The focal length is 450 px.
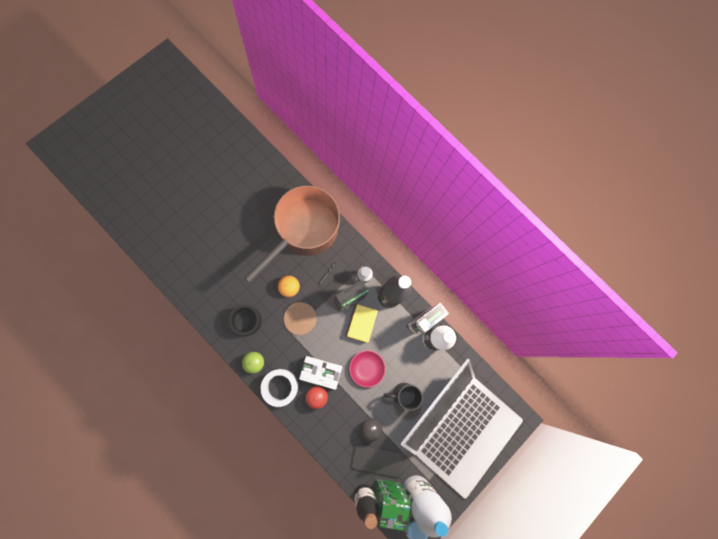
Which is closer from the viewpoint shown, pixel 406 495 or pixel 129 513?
pixel 406 495

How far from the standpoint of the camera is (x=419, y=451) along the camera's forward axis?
138.2cm

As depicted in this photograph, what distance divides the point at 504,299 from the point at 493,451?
0.60m

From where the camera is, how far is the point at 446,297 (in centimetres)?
219.2

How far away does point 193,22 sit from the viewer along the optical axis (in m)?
2.37

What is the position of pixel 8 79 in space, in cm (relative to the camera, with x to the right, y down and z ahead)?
(-173.4, -93.9, 224.2)

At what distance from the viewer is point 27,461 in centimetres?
193.2

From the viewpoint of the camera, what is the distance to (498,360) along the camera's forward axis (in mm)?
2153

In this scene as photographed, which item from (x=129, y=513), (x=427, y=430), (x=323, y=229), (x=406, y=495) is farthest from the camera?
(x=129, y=513)

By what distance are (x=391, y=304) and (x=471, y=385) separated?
0.38 metres

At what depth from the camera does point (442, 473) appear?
4.510 ft

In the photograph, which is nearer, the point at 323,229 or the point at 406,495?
the point at 406,495

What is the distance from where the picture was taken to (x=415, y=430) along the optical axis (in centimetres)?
124.4

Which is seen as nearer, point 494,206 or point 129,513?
point 494,206

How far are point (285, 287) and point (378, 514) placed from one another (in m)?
0.69

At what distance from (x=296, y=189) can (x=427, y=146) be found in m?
0.42

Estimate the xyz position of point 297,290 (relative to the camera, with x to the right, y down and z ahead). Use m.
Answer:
(-0.193, 0.066, 1.422)

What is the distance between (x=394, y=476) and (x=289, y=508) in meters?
0.84

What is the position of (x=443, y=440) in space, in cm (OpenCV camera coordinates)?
(26.1, 52.5, 139.3)

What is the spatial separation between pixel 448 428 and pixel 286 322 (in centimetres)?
60.0

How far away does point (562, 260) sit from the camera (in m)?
1.25

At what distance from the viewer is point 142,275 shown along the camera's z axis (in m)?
2.11

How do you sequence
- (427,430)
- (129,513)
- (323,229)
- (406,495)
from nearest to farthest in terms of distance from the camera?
(406,495), (427,430), (323,229), (129,513)
